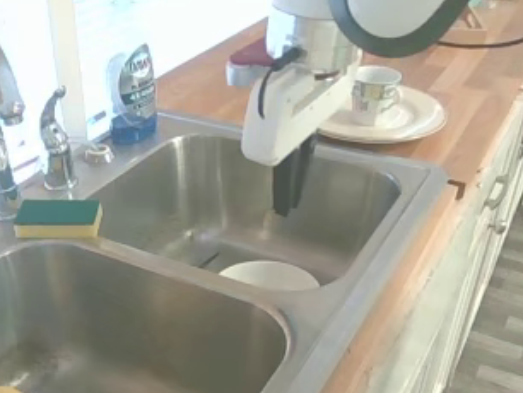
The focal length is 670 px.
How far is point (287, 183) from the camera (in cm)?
71.4
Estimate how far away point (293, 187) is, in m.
0.719
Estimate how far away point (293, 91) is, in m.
0.610
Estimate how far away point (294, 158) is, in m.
0.693
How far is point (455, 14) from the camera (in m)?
0.484
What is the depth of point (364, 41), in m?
0.517
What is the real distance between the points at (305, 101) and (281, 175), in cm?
9.0
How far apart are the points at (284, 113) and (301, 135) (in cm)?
6.4
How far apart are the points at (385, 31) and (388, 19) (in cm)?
1.0
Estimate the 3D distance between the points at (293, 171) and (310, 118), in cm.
5.9
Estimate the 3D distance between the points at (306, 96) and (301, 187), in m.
0.131
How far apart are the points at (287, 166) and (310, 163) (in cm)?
5.2
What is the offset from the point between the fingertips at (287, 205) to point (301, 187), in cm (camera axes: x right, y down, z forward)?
1.4, -2.1, -0.7
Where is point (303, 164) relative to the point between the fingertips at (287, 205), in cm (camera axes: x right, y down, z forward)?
1.3, -4.4, -2.1
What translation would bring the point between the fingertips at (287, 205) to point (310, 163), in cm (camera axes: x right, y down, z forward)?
2.1, -4.6, -2.1
